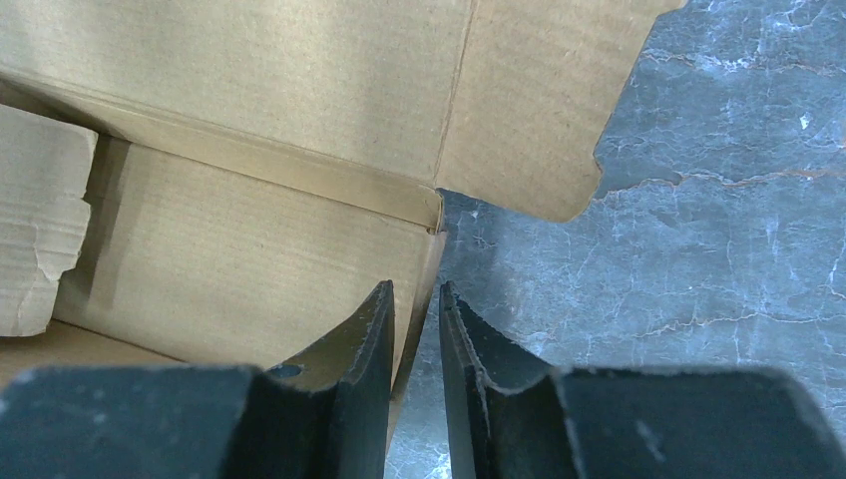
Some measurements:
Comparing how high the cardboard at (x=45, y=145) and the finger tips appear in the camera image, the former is higher.
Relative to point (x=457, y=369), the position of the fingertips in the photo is higher.
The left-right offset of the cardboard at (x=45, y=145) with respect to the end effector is 6 in to the left.
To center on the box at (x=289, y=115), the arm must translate left.
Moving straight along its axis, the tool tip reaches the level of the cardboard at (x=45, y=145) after 2 in.
